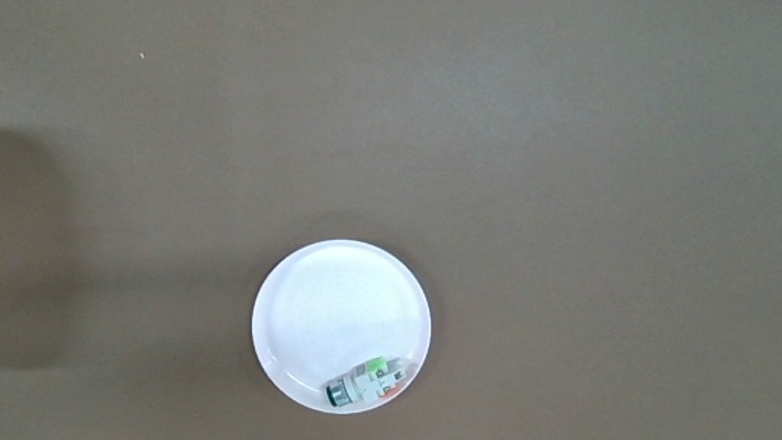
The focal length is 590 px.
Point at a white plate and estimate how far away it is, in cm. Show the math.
Location: (341, 304)
Opposite edges: (252, 326), (429, 326)
Apparent span = 429 - 252 = 177 px
Actual span ≈ 18.4 cm
Distance = focal length · actual span / apparent span = 590 · 18.4 / 177 = 61.3 cm
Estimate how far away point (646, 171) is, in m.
0.59
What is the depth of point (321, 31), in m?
0.58
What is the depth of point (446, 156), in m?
0.60
